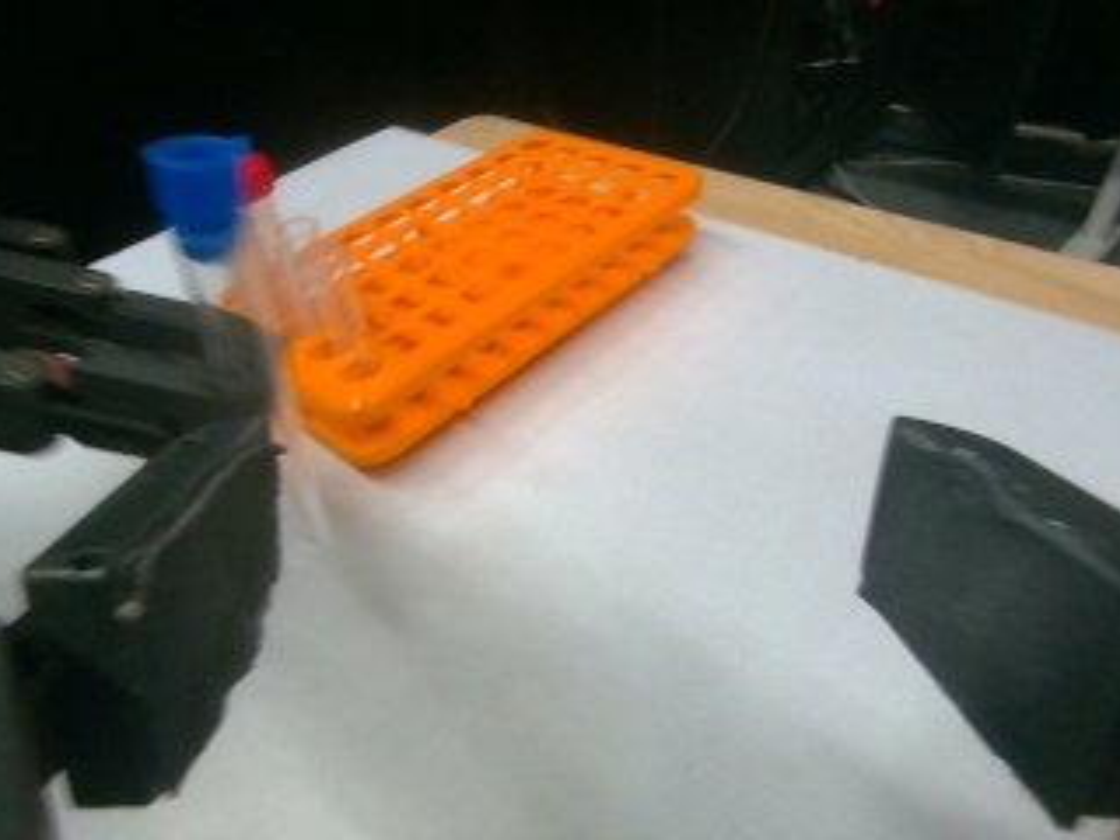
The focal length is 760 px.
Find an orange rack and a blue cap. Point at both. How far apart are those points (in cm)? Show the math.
Orange rack: at (509, 250), depth ~ 35.9 cm
Blue cap: at (190, 162), depth ~ 13.5 cm
Offset in the image plane ~ 6.9 cm
Depth offset = 35.9 - 13.5 = 22.4 cm
Total distance = sqrt(offset in the image plane**2 + depth offset**2) = sqrt(6.9**2 + 22.4**2) = 23.4 cm
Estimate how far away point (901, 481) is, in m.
0.085
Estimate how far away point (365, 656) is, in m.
0.258
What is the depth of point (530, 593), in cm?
27.0
